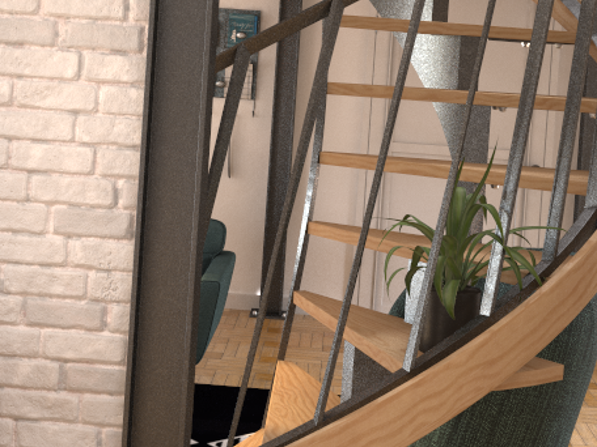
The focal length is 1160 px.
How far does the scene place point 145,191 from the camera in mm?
2592

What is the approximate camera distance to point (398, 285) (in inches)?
294

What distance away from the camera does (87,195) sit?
2.66 meters

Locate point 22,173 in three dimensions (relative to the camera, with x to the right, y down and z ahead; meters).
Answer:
(-0.63, -0.12, 2.66)

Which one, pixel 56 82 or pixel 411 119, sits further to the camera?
pixel 411 119

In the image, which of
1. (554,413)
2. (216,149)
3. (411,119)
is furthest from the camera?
(411,119)

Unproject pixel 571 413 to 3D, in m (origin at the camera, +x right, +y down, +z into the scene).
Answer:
(0.97, 0.67, 4.24)

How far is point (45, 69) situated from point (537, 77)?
49.0 inches

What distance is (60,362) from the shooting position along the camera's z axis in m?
2.72

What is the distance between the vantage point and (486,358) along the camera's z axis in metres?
2.93

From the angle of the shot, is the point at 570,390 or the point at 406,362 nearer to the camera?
the point at 406,362

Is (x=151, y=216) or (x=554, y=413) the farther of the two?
(x=554, y=413)

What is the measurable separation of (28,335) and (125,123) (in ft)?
1.76

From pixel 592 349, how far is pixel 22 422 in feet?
7.29

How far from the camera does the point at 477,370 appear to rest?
292 centimetres

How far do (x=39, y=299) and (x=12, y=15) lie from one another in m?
0.66

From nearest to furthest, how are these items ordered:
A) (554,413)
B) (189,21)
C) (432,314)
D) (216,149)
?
(189,21)
(216,149)
(432,314)
(554,413)

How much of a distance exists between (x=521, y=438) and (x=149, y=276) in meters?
1.98

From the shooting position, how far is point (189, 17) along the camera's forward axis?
2.55 metres

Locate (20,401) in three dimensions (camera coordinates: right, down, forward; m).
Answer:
(-0.64, 0.41, 2.73)

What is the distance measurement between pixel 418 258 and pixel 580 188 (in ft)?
1.70

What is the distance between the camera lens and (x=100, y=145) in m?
2.64

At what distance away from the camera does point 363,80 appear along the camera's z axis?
23.9ft
